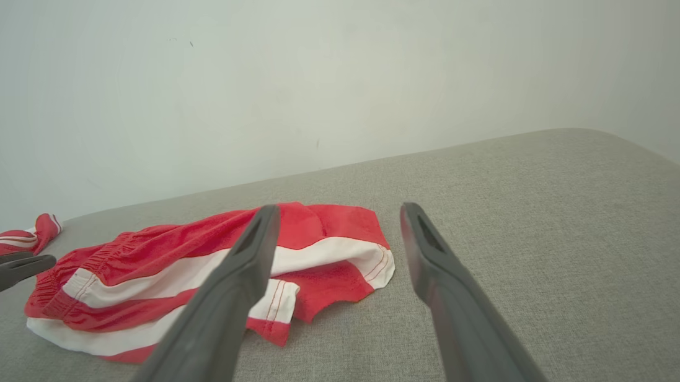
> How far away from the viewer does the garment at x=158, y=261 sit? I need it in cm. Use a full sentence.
The distance between the camera and the garment at x=158, y=261 comes out to 28.2 cm.
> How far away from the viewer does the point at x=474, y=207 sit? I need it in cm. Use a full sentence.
The distance between the camera and the point at x=474, y=207 comes out to 30.9 cm.
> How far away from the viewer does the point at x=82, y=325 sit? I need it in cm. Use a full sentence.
The distance between the camera and the point at x=82, y=325 comes out to 26.6 cm.
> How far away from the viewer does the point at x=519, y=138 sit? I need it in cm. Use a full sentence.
The distance between the camera and the point at x=519, y=138 comes out to 45.7 cm.
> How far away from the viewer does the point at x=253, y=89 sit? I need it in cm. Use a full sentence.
The distance between the camera and the point at x=253, y=89 comes out to 63.0 cm.
